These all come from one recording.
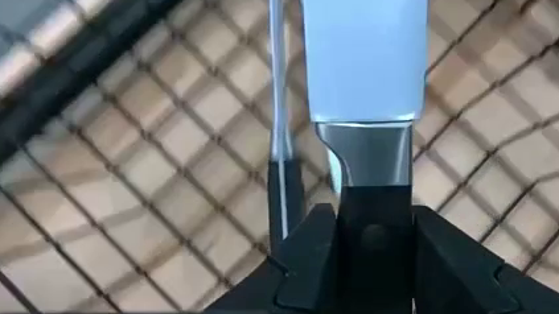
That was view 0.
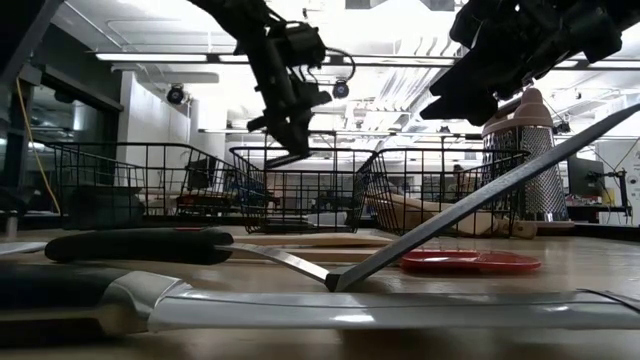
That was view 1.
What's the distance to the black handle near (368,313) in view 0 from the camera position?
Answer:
8.7 cm
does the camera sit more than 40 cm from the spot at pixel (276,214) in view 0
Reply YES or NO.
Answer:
NO
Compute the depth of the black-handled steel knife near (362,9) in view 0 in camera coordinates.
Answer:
8.0 cm
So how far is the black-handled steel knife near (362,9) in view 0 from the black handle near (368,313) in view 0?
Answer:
6.1 cm
